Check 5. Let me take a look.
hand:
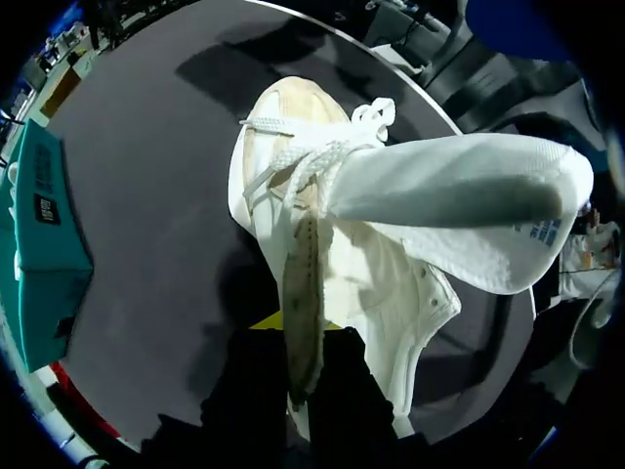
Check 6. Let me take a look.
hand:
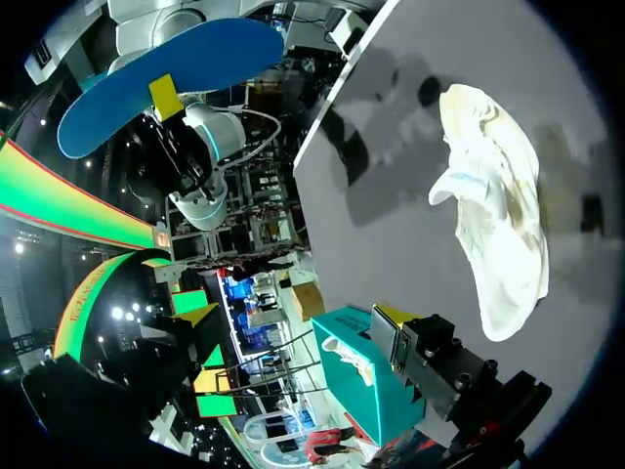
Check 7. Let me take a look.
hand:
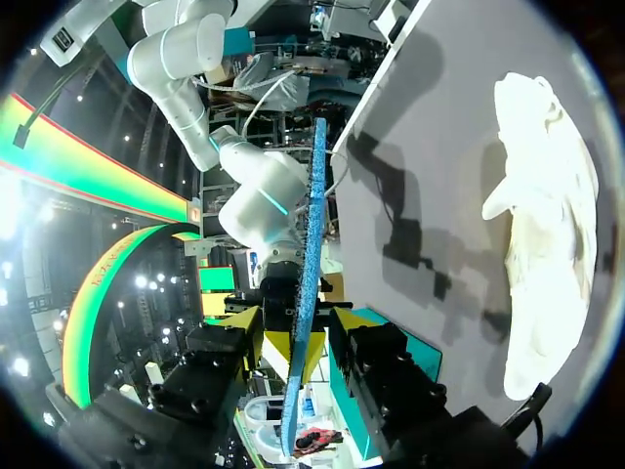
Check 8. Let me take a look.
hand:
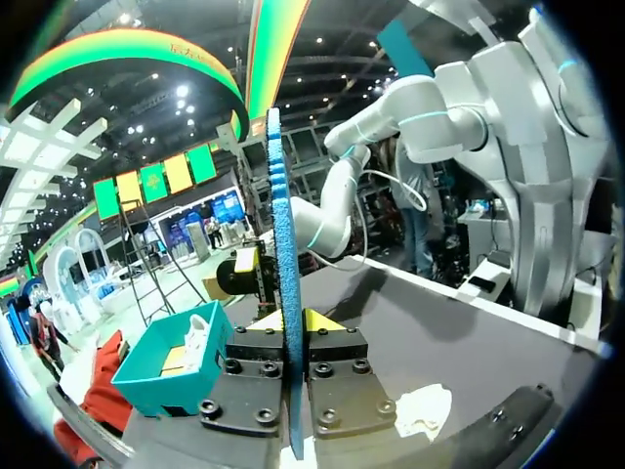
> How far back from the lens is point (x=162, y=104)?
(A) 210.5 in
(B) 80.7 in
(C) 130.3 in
C
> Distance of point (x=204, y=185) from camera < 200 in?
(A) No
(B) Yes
A
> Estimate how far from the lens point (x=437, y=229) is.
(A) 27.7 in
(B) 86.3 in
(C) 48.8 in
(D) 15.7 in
B
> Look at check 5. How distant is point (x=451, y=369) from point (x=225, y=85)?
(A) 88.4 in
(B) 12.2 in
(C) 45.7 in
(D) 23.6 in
D
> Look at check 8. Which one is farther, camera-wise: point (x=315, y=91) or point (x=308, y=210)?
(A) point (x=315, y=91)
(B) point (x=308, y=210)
A
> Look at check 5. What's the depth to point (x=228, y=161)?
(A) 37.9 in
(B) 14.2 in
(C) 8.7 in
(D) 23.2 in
C
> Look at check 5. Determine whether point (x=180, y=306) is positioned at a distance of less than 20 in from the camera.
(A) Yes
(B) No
A
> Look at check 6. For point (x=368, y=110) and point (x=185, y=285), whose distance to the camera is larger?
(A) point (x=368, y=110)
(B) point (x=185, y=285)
B
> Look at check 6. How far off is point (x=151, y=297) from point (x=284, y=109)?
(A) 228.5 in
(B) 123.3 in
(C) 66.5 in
A
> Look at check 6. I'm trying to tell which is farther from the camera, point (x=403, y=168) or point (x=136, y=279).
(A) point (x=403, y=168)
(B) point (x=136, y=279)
B
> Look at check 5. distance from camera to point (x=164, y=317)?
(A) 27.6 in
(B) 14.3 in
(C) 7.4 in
C
